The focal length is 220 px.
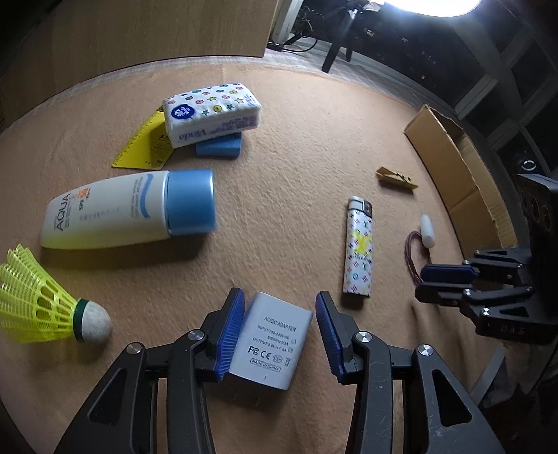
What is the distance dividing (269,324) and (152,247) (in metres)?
0.088

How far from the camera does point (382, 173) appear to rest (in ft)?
0.671

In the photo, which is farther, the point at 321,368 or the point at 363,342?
the point at 321,368

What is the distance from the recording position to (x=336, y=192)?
180 mm

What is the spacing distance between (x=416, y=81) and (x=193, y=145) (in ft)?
2.602

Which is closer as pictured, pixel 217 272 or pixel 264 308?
pixel 264 308

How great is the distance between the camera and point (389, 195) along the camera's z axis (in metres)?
0.201

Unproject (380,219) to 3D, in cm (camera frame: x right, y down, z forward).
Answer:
(9.4, -1.8, 18.4)

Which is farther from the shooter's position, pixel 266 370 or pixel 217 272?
pixel 217 272

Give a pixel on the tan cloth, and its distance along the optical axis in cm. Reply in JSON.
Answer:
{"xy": [279, 210], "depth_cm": 15.7}

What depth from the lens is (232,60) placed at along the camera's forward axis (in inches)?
9.51

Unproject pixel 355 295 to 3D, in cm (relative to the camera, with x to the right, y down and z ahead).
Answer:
(5.5, 4.2, 14.4)

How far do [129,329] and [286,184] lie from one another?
156 millimetres

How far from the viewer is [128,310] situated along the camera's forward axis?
103 mm

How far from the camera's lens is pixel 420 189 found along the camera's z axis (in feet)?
0.745

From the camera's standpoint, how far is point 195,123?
0.430 ft

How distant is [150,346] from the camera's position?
0.327 ft

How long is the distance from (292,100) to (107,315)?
27.8 cm
